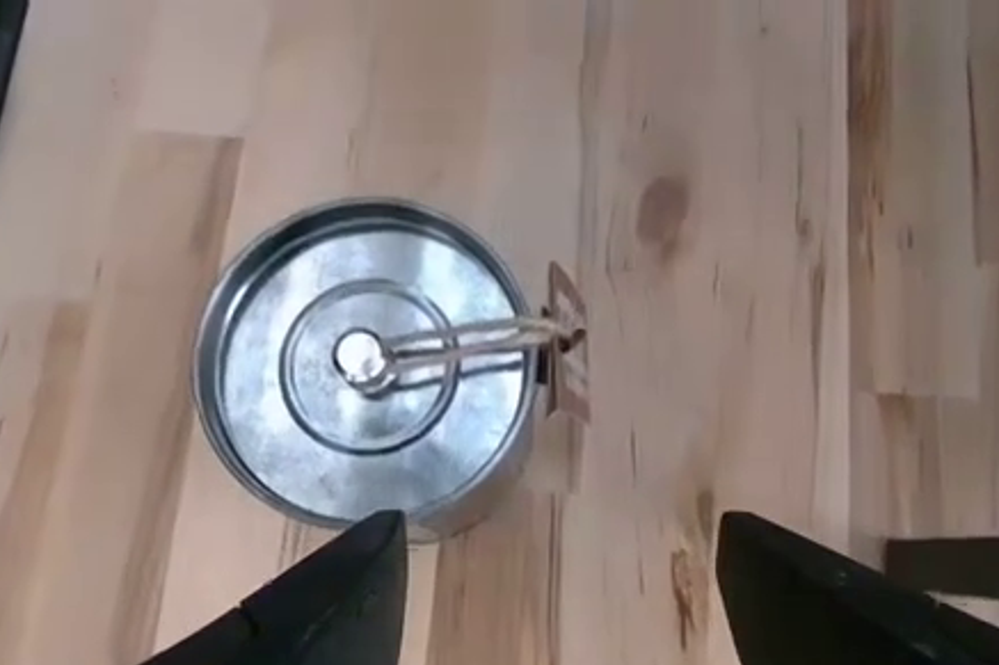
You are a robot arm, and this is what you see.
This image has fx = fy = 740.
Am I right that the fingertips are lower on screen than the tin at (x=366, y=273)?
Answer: Yes.
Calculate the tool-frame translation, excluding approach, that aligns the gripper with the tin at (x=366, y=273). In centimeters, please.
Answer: 4.2 centimeters to the left and 2.6 centimeters up.
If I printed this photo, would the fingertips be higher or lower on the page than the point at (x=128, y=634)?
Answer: Higher.
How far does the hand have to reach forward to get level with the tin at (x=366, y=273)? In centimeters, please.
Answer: 7.3 centimeters.
